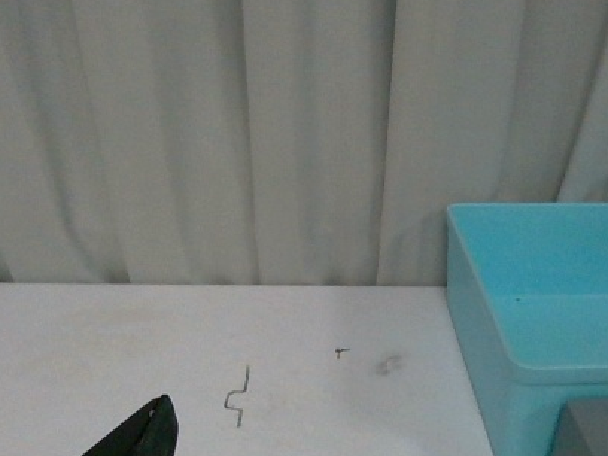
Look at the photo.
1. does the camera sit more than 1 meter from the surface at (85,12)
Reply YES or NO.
NO.
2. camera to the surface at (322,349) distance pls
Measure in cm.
It's 52.5 centimeters away.
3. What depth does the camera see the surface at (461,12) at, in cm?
I'd estimate 46.2 centimeters.
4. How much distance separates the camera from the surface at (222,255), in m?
The surface at (222,255) sits about 0.612 meters away.
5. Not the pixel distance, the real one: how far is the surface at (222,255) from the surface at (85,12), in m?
About 0.247 meters apart.
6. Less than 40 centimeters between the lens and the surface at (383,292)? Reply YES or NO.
NO.
